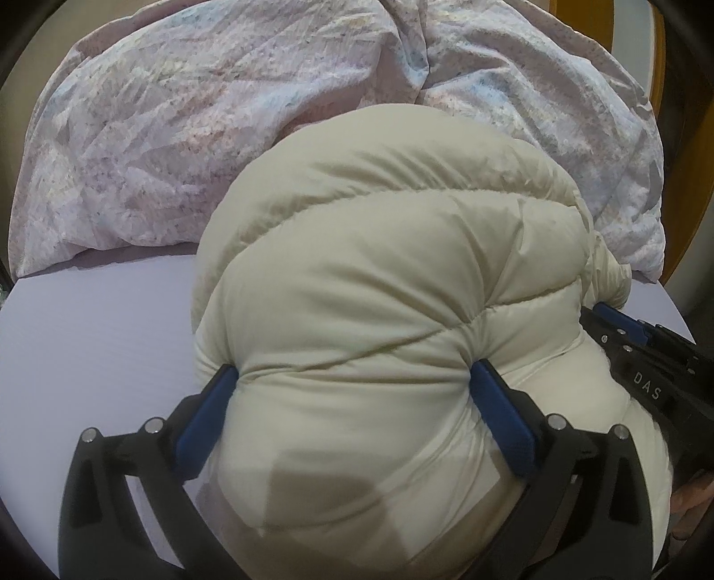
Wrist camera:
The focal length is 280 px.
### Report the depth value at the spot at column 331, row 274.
77 mm

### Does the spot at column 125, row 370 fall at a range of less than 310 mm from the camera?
yes

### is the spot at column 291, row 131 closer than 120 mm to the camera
no

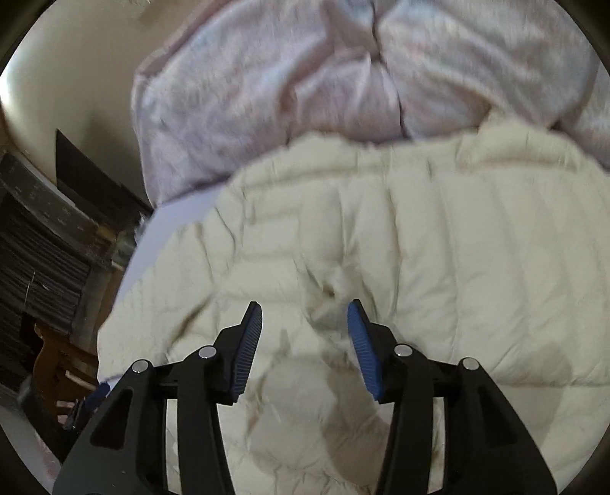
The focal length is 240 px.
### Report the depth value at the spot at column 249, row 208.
268 mm

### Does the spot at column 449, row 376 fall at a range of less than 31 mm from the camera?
no

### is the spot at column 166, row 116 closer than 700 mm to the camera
yes

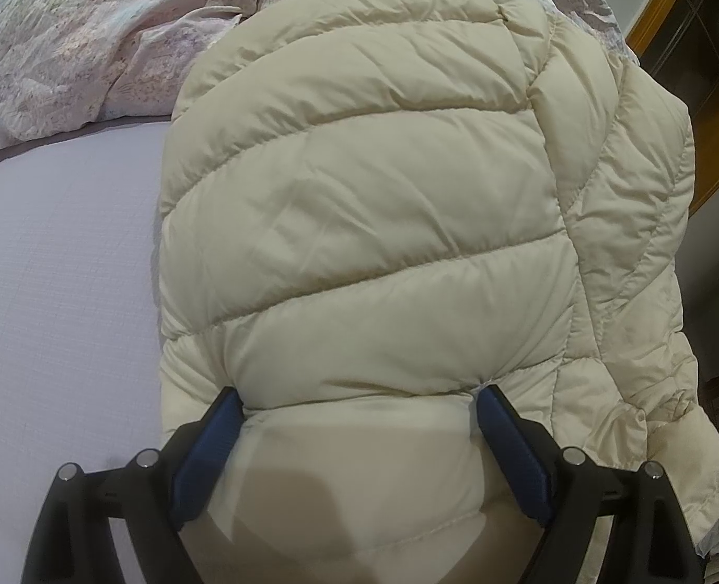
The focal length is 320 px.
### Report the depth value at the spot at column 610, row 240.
93 mm

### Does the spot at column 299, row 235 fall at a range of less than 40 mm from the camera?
no

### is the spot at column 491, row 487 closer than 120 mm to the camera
yes

